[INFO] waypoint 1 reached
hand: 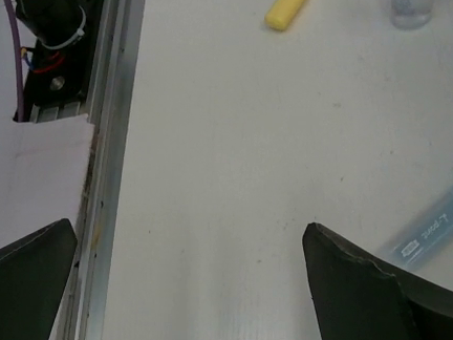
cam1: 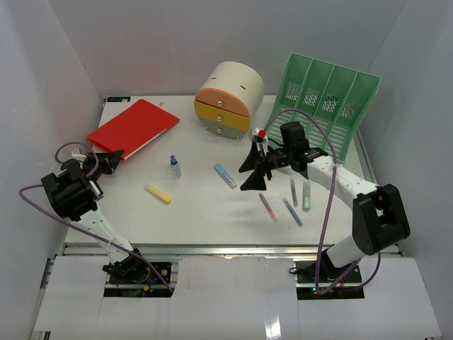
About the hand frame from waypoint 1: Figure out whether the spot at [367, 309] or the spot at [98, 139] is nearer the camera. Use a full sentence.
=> In the depth comparison of the spot at [98, 139] and the spot at [367, 309], the closer one is the spot at [367, 309].
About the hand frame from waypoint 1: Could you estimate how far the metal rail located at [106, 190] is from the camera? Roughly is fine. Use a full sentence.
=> Judging by eye, the metal rail located at [106, 190] is 41 cm from the camera.
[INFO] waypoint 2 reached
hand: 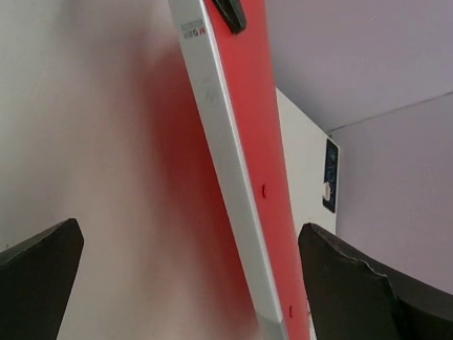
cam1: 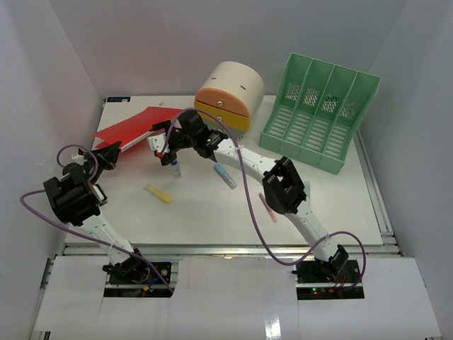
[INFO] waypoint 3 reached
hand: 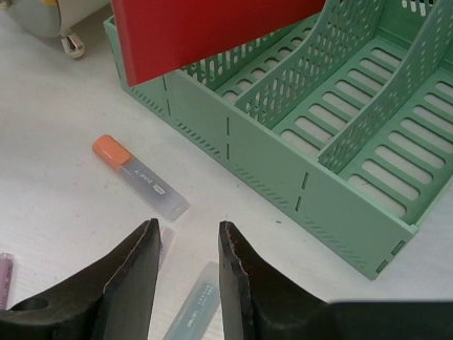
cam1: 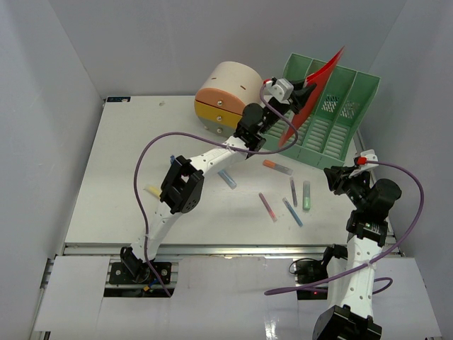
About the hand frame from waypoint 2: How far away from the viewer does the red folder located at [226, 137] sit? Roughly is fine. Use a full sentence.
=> The distance from the camera to the red folder located at [226, 137] is 20 cm.
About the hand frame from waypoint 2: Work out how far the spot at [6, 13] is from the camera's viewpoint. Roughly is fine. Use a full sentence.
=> In camera coordinates, the spot at [6, 13] has a depth of 29 cm.
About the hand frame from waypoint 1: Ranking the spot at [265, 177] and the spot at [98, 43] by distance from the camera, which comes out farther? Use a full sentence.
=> Of the spot at [265, 177] and the spot at [98, 43], the camera is farther from the spot at [98, 43].
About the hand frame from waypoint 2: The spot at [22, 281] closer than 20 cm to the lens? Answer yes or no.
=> yes
